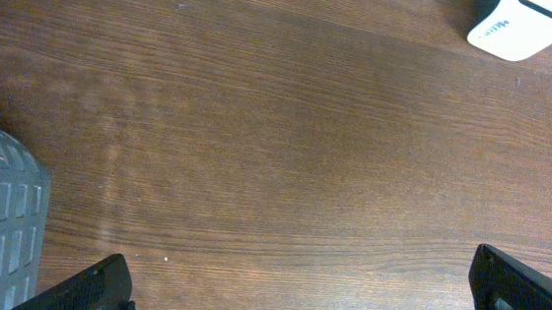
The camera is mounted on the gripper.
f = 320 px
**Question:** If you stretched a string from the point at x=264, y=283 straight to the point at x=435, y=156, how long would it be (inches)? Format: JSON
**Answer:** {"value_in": 9.7}

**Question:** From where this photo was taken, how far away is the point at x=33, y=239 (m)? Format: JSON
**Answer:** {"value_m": 0.258}

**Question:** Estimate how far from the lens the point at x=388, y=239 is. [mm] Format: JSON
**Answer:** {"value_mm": 352}

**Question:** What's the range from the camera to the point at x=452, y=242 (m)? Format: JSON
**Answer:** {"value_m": 0.366}

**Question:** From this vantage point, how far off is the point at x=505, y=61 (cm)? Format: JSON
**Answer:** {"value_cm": 41.2}

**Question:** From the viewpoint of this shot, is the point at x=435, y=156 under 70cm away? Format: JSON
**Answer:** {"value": true}

